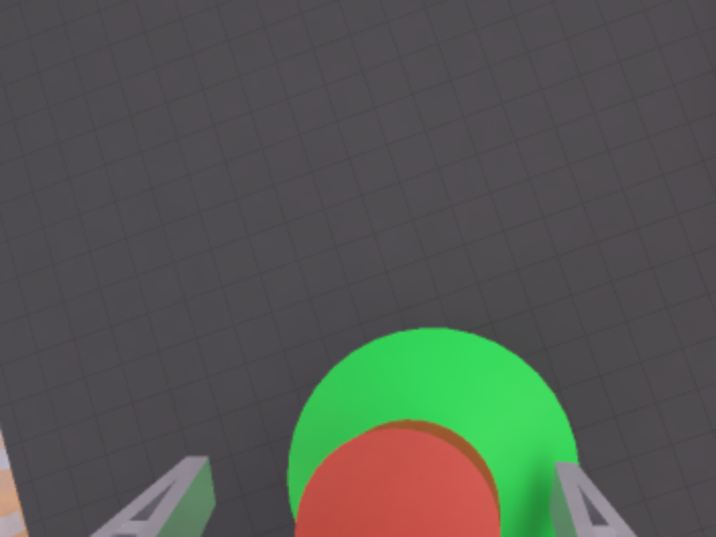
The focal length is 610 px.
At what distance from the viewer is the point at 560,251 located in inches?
8.84

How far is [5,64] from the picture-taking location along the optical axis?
291 millimetres

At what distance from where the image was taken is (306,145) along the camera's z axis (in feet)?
0.835

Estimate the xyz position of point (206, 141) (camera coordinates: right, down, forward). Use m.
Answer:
(-0.058, -0.050, 0.265)

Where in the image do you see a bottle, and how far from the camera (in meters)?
[418, 491], 0.086 meters

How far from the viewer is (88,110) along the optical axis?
0.915ft

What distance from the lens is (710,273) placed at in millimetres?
210

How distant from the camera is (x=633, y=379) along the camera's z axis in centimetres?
21.1

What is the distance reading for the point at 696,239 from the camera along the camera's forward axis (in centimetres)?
21.3

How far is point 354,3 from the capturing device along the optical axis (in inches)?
10.18
